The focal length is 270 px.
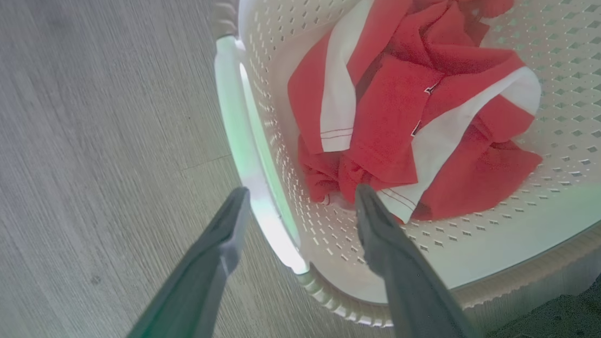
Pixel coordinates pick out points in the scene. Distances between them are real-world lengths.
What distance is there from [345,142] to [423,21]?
0.381 feet

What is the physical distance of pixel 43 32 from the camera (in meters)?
0.23

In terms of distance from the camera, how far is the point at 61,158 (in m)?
0.26

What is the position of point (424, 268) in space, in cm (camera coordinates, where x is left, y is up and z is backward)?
(-3.1, -2.5, -6.7)

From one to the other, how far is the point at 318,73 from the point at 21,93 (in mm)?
276

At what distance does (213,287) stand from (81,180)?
27.3cm

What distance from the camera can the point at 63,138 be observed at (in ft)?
0.83

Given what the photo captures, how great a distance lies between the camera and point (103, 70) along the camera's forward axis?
0.812ft

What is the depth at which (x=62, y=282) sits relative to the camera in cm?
28.2

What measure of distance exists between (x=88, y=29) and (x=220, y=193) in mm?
196

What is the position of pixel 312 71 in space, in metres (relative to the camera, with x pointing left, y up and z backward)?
(-0.010, 0.083, -0.225)

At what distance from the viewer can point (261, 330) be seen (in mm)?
321

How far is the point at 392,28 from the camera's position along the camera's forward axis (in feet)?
0.67

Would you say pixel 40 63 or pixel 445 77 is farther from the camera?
pixel 40 63

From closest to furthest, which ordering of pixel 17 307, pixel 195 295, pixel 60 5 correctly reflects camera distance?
pixel 195 295
pixel 60 5
pixel 17 307

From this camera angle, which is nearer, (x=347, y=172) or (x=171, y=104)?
(x=347, y=172)

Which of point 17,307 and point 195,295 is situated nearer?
point 195,295

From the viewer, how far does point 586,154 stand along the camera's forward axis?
20.3 cm

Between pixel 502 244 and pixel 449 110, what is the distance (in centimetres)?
10.5

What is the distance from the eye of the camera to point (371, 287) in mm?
175

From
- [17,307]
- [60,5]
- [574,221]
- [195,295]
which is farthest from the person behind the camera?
[17,307]

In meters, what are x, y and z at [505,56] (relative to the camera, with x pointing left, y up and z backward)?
(-0.143, 0.078, -0.174)

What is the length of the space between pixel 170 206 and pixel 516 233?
308 millimetres
